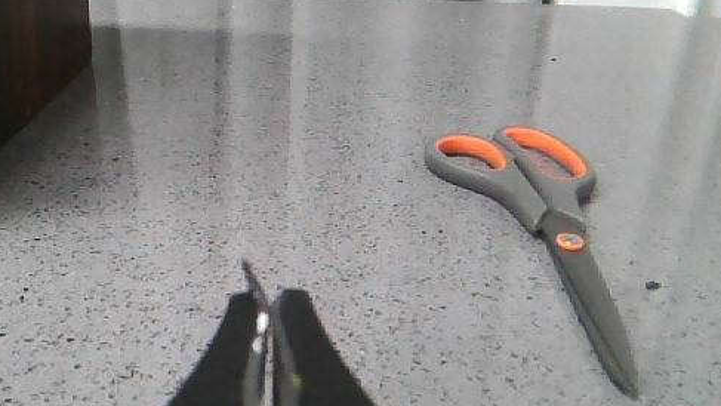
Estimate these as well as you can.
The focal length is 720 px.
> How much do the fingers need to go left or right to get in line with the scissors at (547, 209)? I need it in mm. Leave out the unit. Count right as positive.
+122
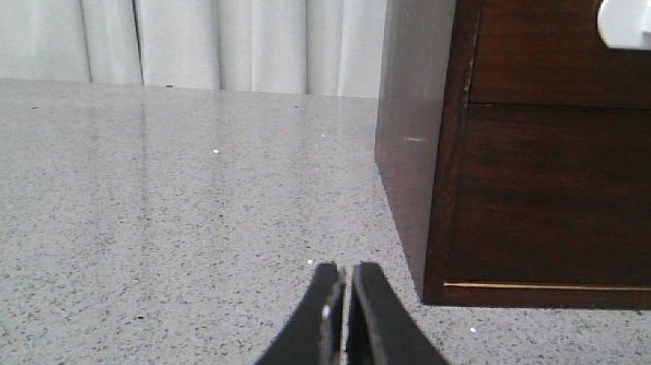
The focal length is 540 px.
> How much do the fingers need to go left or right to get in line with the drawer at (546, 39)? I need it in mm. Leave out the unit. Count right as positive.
+96
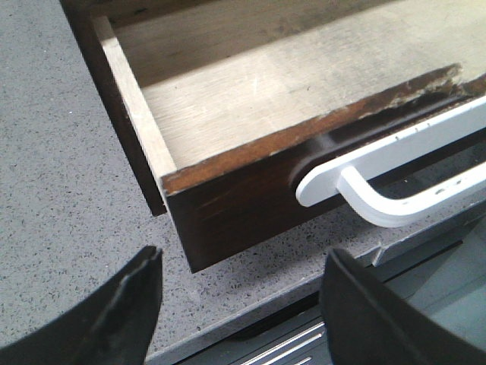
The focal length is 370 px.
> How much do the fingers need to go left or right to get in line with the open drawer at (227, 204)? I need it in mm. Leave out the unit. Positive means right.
-6
